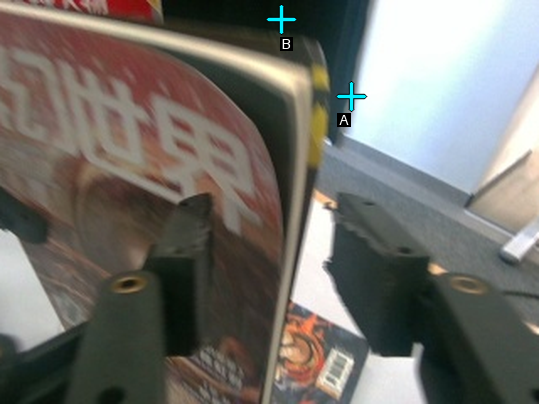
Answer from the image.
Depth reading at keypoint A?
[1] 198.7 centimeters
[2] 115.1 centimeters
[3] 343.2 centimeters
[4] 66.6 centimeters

1

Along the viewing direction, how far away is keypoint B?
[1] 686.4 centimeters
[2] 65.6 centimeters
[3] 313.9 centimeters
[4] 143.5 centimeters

4

